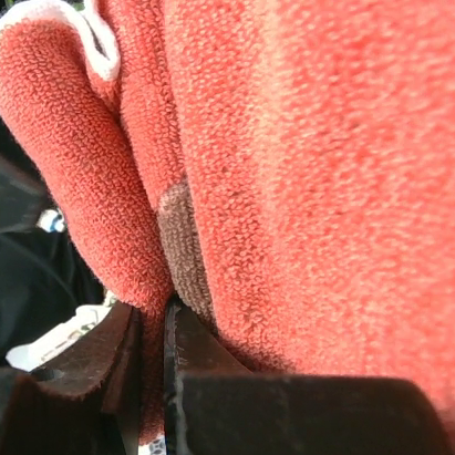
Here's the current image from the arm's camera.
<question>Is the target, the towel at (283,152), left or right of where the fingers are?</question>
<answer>In this image, the towel at (283,152) sits on the gripper's right.</answer>
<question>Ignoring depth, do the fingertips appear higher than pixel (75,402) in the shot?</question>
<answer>Yes.</answer>
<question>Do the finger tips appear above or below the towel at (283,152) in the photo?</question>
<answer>The finger tips appear below the towel at (283,152) in the photo.</answer>
